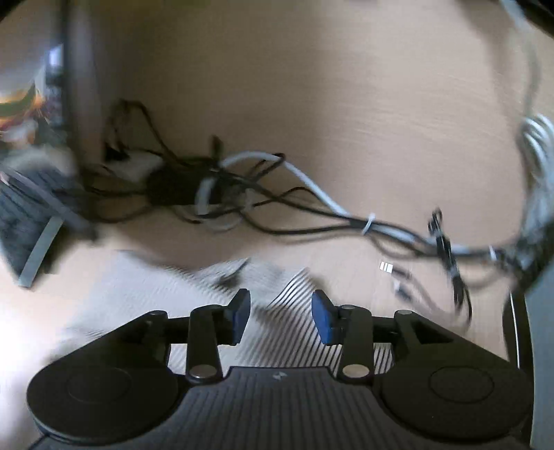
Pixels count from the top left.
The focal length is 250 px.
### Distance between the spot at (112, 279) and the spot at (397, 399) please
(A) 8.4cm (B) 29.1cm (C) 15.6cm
(B)

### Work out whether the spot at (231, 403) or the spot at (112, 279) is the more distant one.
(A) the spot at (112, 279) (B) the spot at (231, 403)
(A)

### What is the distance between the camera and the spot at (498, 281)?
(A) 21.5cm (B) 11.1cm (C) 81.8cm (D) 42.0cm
(A)

